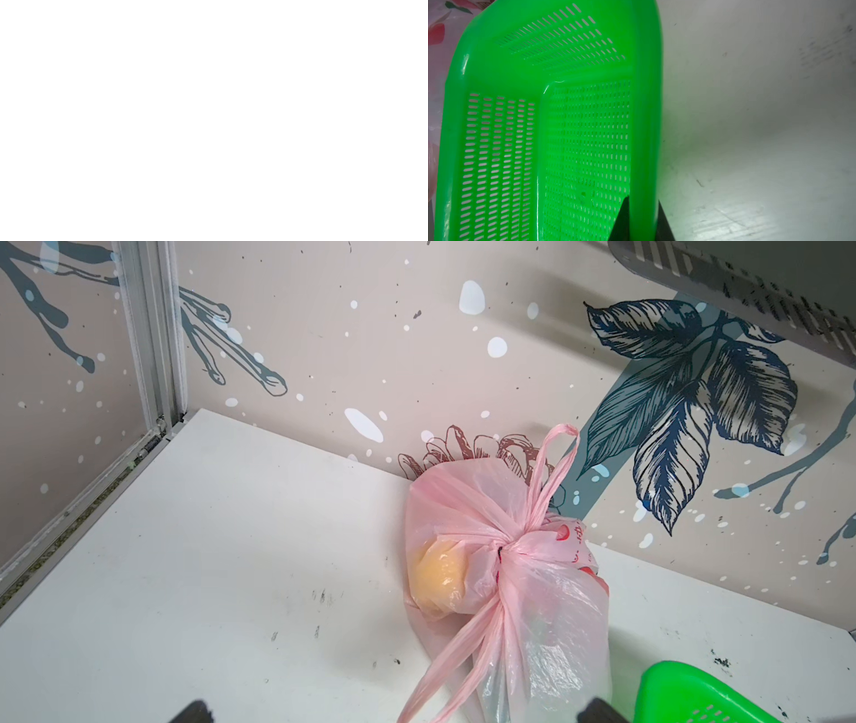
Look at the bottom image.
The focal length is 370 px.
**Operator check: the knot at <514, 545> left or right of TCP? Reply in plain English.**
To grasp the knot at <514, 545>, the jaws have to slide right.

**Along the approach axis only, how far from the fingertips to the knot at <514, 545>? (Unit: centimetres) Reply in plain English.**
In the pointing direction, the distance still to close between the jaws and the knot at <514, 545> is 24.8cm.

